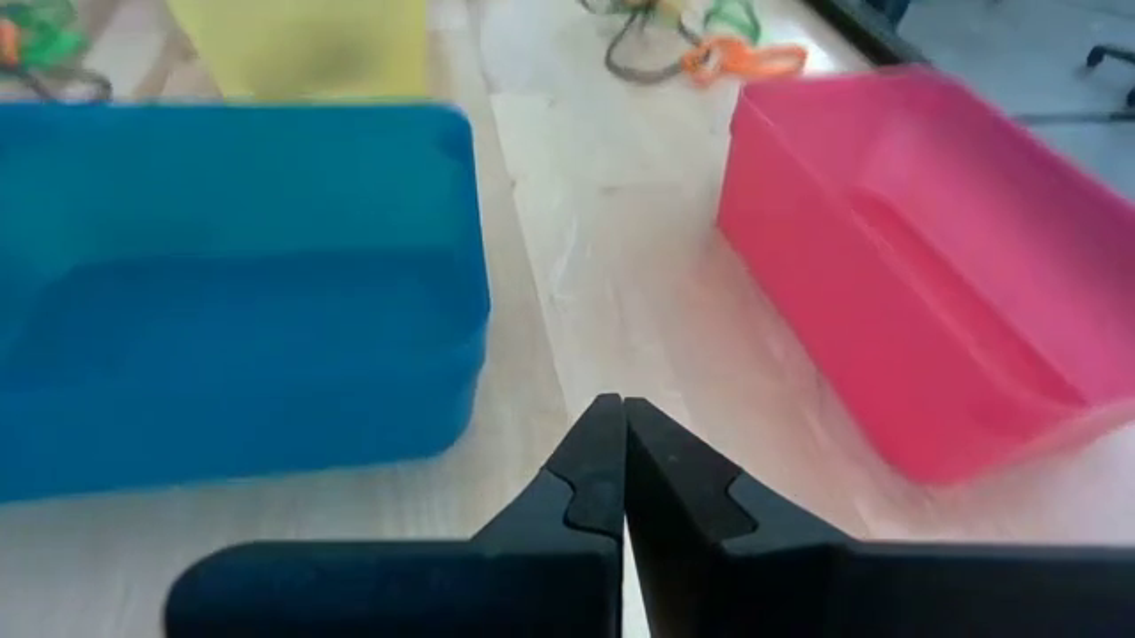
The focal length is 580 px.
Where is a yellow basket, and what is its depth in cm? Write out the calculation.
Location: (286, 50)
Edge pixels: (197, 50), (426, 50)
Apparent size = 426 - 197 = 229 px
True size ≈ 11.6 cm
Depth = focal length * true size / apparent size = 580 * 11.6 / 229 = 29.4 cm
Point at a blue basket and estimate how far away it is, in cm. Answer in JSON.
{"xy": [245, 282], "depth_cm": 24.3}
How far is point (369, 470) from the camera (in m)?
0.198
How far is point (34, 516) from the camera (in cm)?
17.6
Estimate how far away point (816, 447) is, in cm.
22.2
